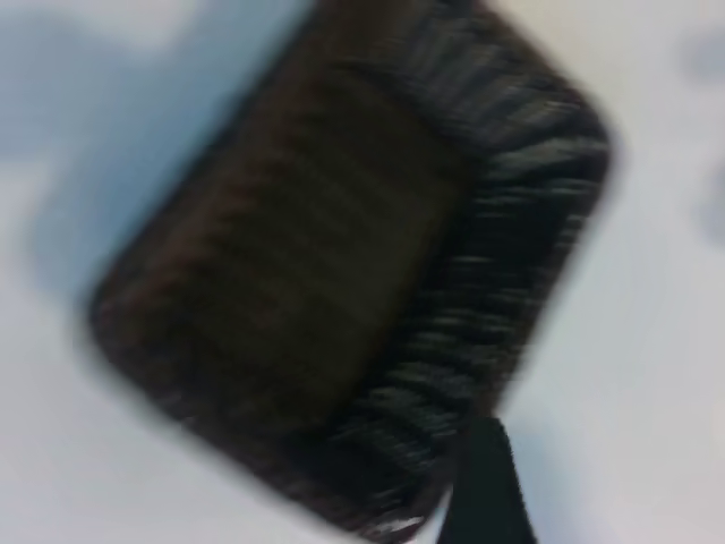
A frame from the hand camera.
- the basket at column 340, row 261 observed depth: 14.3 inches
- the spot at pixel column 245, row 20 camera distance: 14.2 inches
- closer to viewer the spot at pixel column 699, row 66 vs the spot at pixel column 93, row 423: the spot at pixel column 93, row 423
- the spot at pixel column 7, row 466 camera depth: 11.7 inches
- distance camera to the spot at pixel column 2, row 54: 12.1 inches
- range to the spot at pixel column 173, row 32: 13.5 inches
